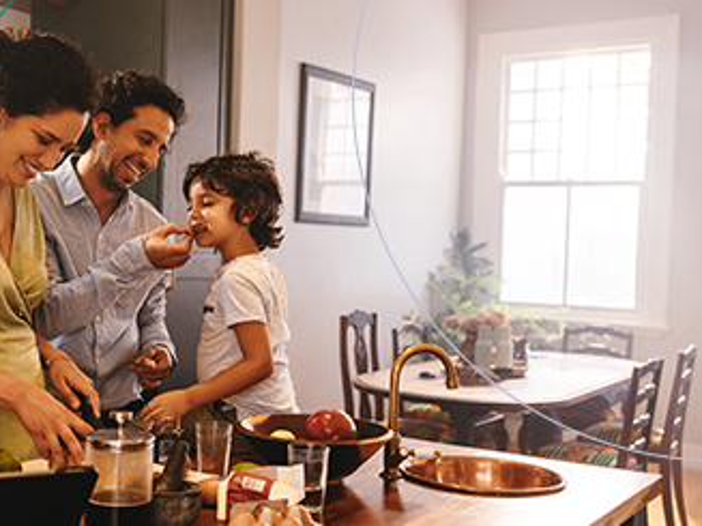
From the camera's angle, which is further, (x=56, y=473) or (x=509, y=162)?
(x=509, y=162)

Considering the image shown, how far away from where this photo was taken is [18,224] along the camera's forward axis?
1259mm

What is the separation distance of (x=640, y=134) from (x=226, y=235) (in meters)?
0.82

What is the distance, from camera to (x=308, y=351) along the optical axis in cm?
277

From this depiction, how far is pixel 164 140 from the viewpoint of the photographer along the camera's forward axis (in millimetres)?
1641

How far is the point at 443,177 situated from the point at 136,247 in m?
0.49

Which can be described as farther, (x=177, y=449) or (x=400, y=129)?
(x=400, y=129)

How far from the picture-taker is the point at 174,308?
249 centimetres

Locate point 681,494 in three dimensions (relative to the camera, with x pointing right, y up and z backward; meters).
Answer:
(0.47, -0.33, -1.39)

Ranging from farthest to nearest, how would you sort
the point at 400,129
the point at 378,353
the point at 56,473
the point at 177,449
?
1. the point at 378,353
2. the point at 400,129
3. the point at 177,449
4. the point at 56,473

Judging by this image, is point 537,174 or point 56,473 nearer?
point 56,473

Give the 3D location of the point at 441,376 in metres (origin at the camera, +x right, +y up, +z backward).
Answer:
(0.25, -0.32, -2.64)

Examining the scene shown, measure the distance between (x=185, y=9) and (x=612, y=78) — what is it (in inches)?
54.8

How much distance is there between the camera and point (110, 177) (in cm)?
164

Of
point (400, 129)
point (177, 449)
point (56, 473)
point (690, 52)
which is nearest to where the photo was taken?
point (56, 473)

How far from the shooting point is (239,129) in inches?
103

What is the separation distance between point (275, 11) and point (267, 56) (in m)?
0.13

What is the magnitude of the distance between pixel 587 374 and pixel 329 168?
53.9 inches

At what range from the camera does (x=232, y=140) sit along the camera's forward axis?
2.64 metres

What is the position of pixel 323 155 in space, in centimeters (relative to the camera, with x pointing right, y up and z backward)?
(-9, 32, -278)

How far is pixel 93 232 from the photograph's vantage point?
1.66 m

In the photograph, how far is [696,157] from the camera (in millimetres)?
1202

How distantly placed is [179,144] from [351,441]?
1.44m
